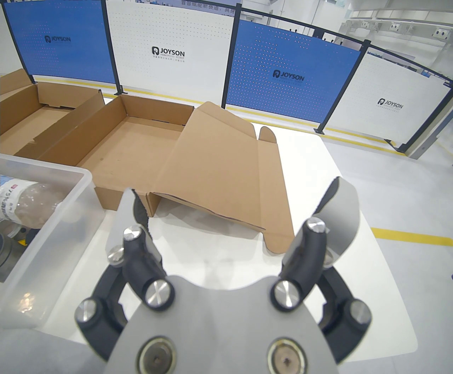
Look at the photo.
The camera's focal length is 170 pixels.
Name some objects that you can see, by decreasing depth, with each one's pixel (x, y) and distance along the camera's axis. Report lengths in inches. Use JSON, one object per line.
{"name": "white partition panel", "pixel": [383, 98], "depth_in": 79.4}
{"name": "blue partition panel", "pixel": [274, 70], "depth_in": 79.1}
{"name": "white partition panel", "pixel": [175, 52], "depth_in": 78.0}
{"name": "open brown cardboard box", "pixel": [207, 158], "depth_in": 13.9}

